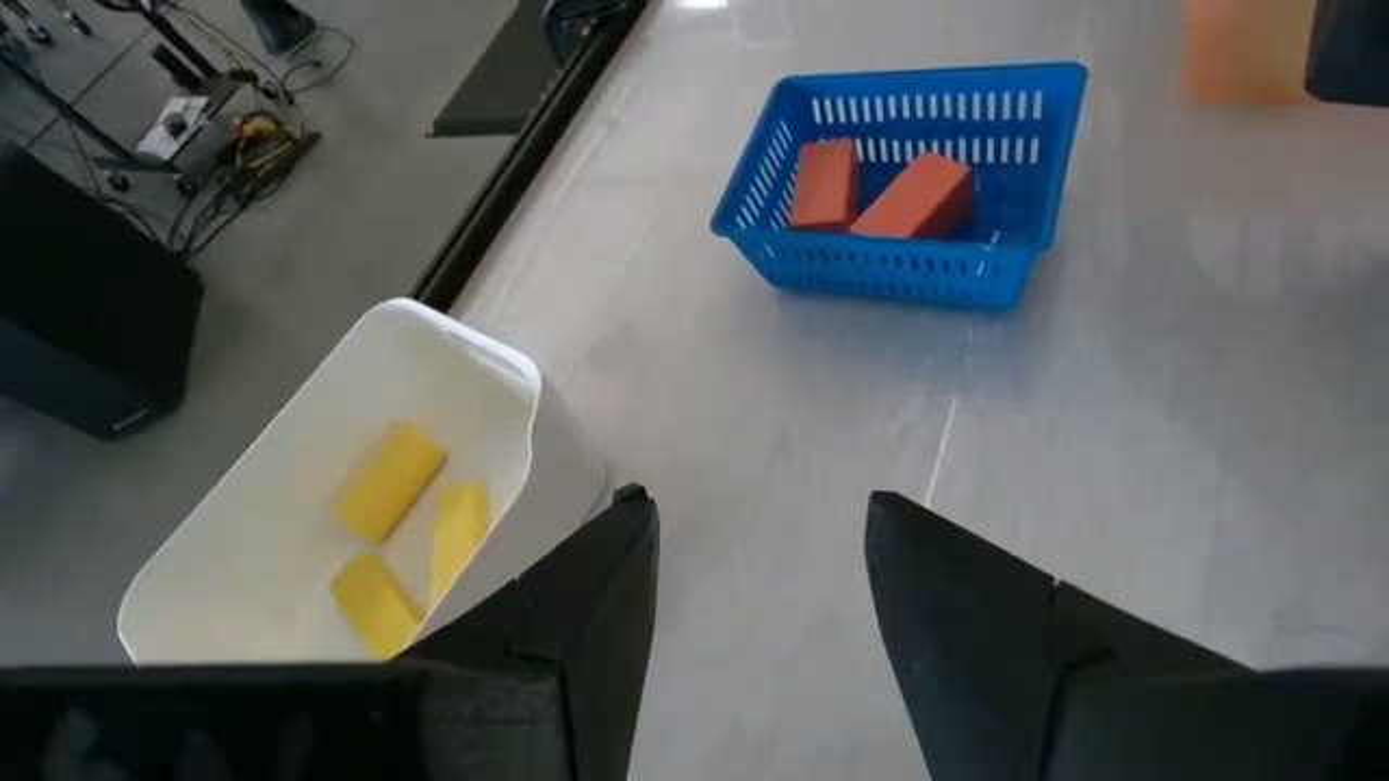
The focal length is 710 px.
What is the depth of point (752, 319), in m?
0.375
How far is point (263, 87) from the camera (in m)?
2.892
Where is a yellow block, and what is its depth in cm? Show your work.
Position in the image: (378, 495)
Endpoints: (351, 528), (425, 435)
Size in pixels = sqrt((425 - 351)**2 + (528 - 435)**2) = 119 px
True size ~ 6.1 cm
Depth = focal length * true size / size in pixels = 710 * 6.1 / 119 = 36.4 cm
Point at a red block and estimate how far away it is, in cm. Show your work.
Position in the image: (827, 181)
Endpoints: (797, 184), (858, 184)
Size in pixels = 858 - 797 = 61 px
True size ~ 3.2 cm
Depth = focal length * true size / size in pixels = 710 * 3.2 / 61 = 37.2 cm
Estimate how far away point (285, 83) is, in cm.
302.4
